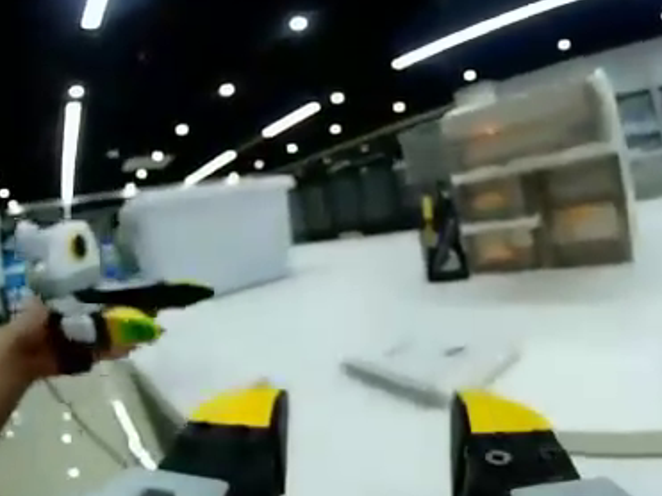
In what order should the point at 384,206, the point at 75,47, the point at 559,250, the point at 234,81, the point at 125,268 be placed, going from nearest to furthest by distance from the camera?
the point at 559,250
the point at 125,268
the point at 75,47
the point at 234,81
the point at 384,206

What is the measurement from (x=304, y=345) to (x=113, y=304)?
200 mm

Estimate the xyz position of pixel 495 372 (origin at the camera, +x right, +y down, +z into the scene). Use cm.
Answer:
(9.9, 7.9, 21.0)

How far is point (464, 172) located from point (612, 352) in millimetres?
343

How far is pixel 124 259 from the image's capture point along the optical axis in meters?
1.18

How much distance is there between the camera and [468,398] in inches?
3.92

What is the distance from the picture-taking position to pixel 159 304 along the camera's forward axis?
1.103 feet

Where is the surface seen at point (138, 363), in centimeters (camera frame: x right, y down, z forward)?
(-23.7, 14.2, 40.5)

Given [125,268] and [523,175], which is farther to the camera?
[125,268]

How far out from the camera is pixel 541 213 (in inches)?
15.84

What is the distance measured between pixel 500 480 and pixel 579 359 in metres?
0.16

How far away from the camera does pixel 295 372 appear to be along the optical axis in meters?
0.32

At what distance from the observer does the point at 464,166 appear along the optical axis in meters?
0.47

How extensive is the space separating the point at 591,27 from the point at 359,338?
5238mm

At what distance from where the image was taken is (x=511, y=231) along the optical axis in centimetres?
43.8

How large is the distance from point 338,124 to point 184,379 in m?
5.70

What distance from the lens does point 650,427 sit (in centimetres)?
10.0

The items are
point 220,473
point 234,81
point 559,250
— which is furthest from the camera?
point 234,81

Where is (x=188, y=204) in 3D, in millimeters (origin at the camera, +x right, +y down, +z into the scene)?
(-305, -88, 762)

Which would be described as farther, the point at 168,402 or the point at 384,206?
the point at 384,206

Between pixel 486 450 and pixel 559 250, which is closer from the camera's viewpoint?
pixel 486 450

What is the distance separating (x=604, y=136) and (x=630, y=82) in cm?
510.5

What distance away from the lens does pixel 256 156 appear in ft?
19.62
